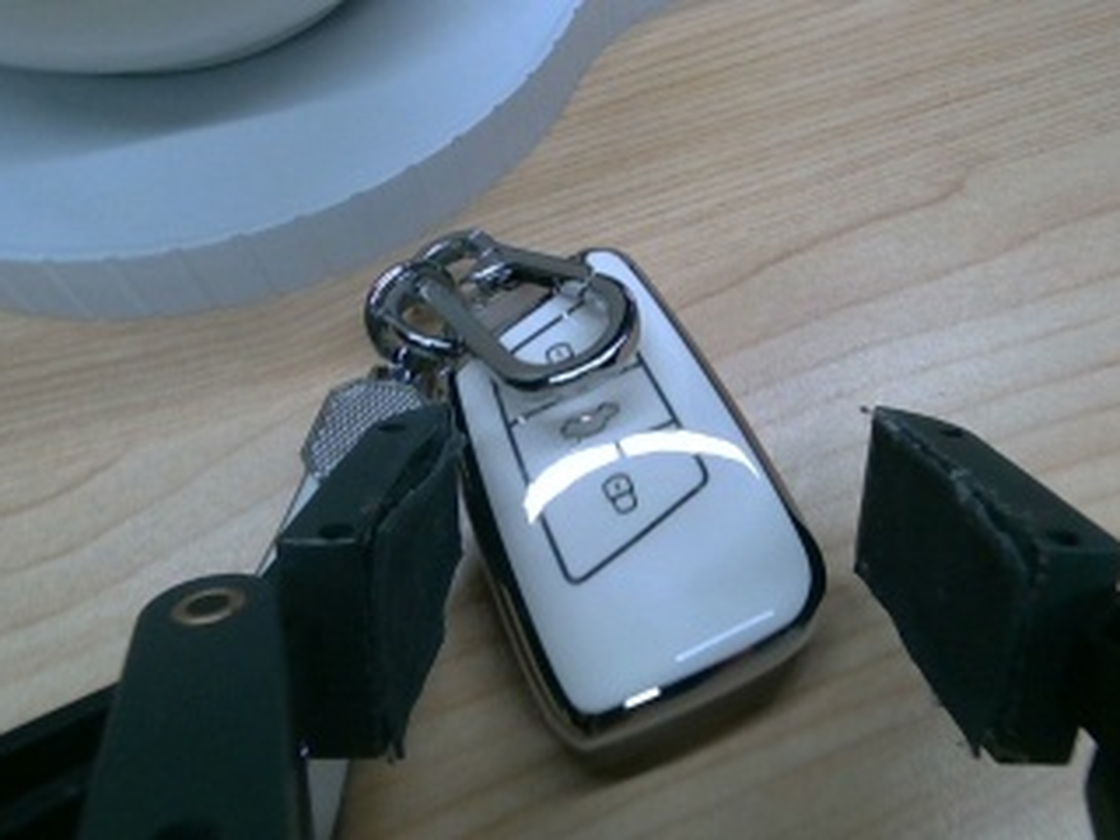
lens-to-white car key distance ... 9.4 cm
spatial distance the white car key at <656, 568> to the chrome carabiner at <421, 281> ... 5.7 cm
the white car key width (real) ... 3.8 cm
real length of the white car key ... 6.0 cm
